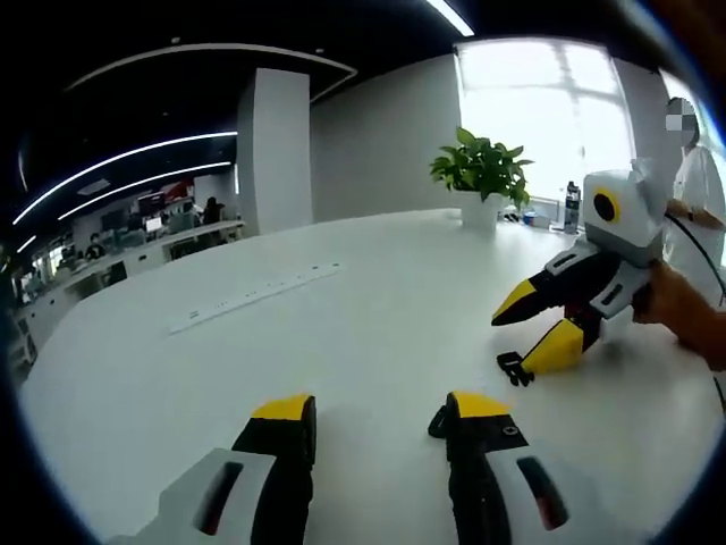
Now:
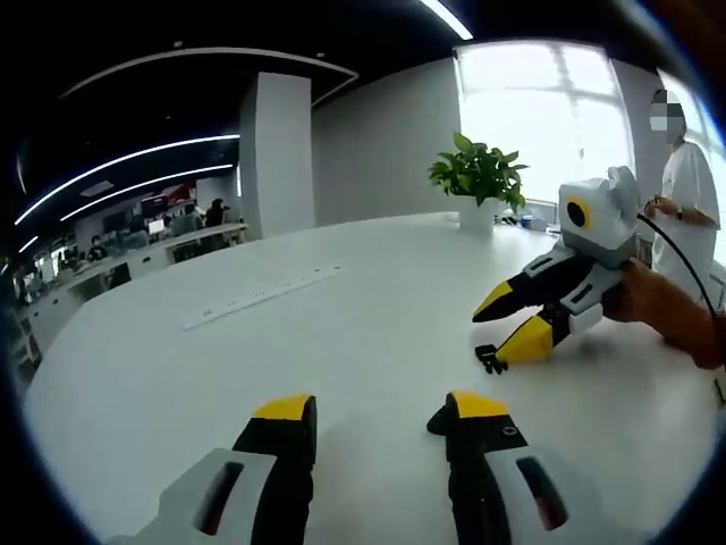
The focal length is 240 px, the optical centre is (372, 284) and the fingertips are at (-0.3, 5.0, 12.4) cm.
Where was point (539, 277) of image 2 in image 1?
[563, 275]
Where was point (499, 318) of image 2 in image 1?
[519, 321]
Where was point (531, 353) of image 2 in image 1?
[560, 361]
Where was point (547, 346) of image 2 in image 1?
[576, 353]
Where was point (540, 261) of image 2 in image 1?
[563, 258]
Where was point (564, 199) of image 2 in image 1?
[590, 190]
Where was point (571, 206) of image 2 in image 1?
[598, 198]
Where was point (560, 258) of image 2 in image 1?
[584, 255]
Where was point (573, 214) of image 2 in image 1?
[601, 207]
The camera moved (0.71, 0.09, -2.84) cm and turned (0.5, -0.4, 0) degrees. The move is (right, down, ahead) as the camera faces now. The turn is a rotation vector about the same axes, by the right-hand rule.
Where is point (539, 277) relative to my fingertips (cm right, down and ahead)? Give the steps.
Match in image 1: (563, 275)
Lens distortion: too large to triangulate
Estimated depth ≈ 19.1 cm
Right of the camera ≈ 16.1 cm
Down from the camera ≈ -0.6 cm
Offset = (right, down, depth) - fingertips = (16.1, -0.6, 19.1) - (-0.3, 5.0, 12.4) = (16.4, -5.6, 6.7) cm
Between the fingers? no
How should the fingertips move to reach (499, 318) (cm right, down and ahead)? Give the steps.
Match in image 1: (519, 321)
Lens distortion: too large to triangulate
Estimated depth ≈ 21.3 cm
Right of the camera ≈ 12.6 cm
Down from the camera ≈ 3.4 cm
Offset = (right, down, depth) - fingertips = (12.6, 3.4, 21.3) - (-0.3, 5.0, 12.4) = (12.9, -1.6, 8.9) cm
Between the fingers? no
